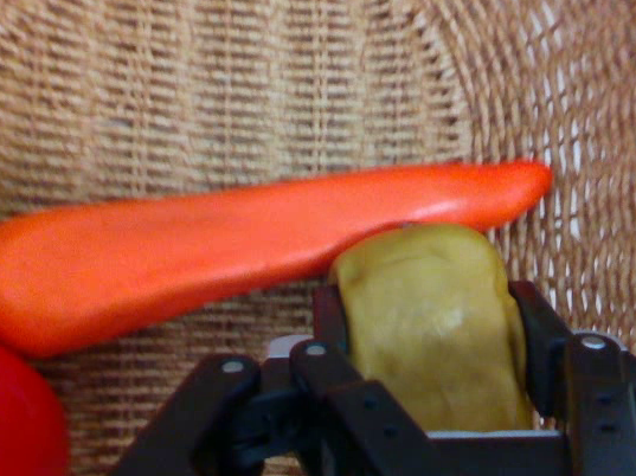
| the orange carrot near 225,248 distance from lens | 202 millimeters. |
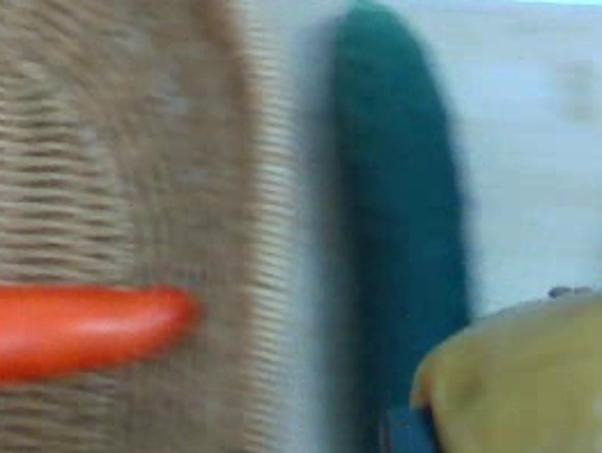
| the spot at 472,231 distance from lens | 415 millimeters. |
